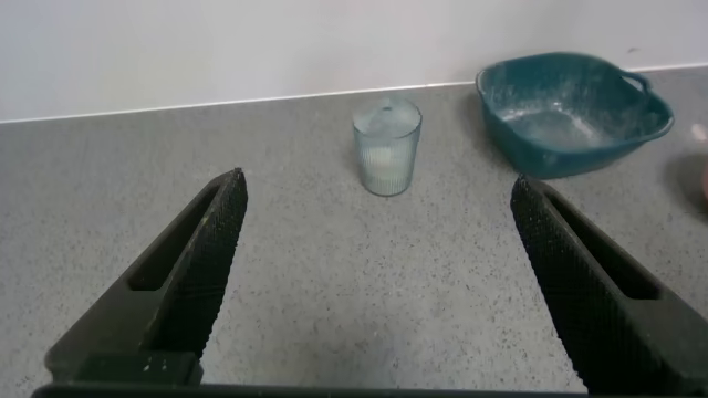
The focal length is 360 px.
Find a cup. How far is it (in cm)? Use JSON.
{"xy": [386, 146], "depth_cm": 41.2}
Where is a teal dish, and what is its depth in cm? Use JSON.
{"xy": [570, 111], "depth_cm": 55.7}
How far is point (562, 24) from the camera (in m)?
0.580
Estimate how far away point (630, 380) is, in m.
0.069
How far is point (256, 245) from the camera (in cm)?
45.4
